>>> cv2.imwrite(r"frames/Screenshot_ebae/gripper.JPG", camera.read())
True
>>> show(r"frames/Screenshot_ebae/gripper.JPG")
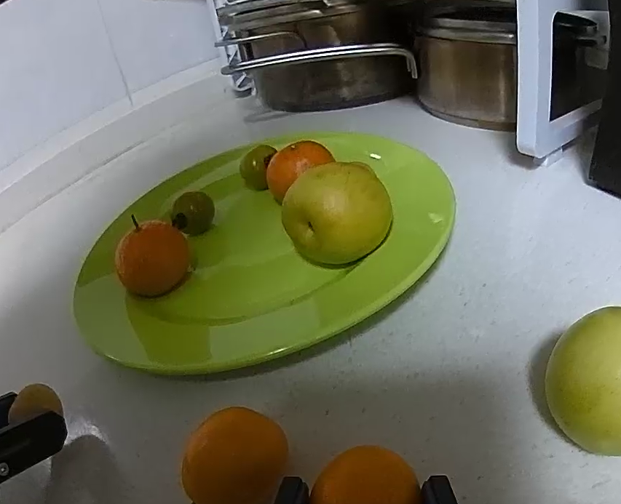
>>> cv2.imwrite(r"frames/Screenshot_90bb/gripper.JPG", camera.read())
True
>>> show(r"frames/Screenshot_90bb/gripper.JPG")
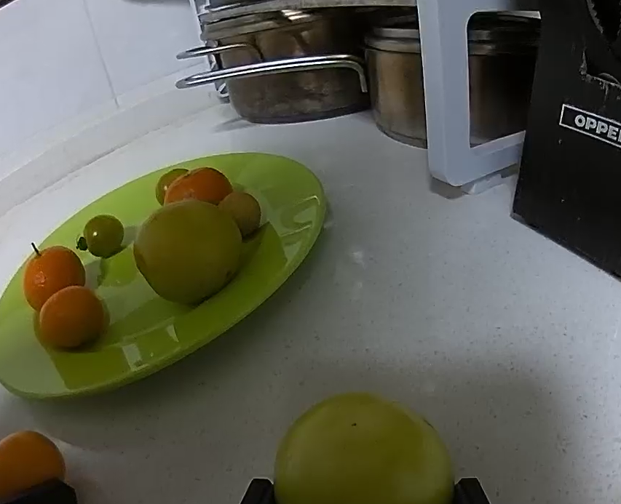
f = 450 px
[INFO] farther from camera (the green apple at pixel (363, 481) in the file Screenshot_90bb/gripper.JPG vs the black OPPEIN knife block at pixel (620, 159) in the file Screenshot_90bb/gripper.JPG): The black OPPEIN knife block.
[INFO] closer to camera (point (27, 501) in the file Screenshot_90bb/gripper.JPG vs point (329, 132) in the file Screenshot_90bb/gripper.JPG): Point (27, 501) in the file Screenshot_90bb/gripper.JPG.
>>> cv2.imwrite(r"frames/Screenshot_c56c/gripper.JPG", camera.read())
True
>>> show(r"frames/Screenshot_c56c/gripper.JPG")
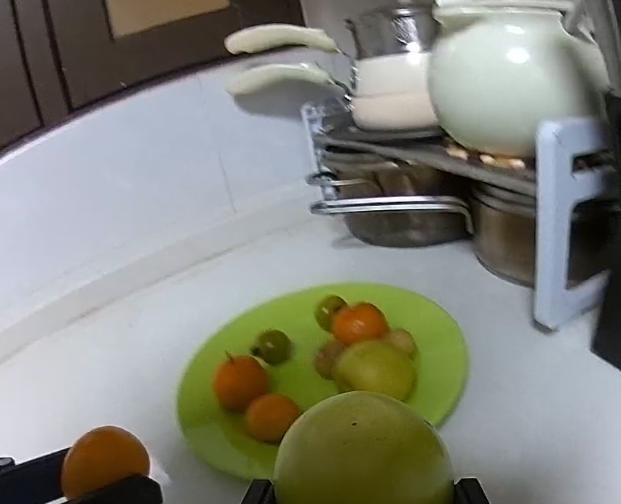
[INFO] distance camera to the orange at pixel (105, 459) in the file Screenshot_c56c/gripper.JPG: 0.133 m.
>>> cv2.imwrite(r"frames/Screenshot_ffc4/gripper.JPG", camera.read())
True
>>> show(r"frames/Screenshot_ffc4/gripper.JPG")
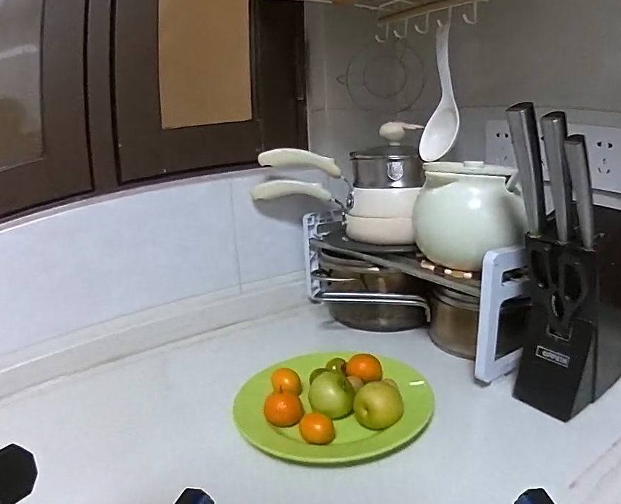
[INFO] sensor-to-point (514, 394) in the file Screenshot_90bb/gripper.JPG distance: 0.144 m.
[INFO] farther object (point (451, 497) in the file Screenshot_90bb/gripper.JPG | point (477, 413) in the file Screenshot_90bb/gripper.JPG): Point (477, 413) in the file Screenshot_90bb/gripper.JPG.
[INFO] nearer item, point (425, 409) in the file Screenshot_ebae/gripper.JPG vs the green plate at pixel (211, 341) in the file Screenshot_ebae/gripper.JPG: Point (425, 409) in the file Screenshot_ebae/gripper.JPG.
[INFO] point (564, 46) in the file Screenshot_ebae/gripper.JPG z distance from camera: 0.280 m.
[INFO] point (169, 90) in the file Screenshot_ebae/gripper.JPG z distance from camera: 0.515 m.
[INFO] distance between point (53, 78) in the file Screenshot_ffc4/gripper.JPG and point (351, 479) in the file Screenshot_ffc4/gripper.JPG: 0.733 m.
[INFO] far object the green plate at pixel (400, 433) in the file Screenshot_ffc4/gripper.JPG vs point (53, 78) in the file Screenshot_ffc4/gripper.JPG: Point (53, 78) in the file Screenshot_ffc4/gripper.JPG.
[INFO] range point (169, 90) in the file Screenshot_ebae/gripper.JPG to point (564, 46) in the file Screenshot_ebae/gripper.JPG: 0.427 m.
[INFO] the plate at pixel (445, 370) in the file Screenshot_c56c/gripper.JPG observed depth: 0.287 m.
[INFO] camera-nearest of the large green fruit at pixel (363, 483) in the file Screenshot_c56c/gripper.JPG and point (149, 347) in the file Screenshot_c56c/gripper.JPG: The large green fruit at pixel (363, 483) in the file Screenshot_c56c/gripper.JPG.
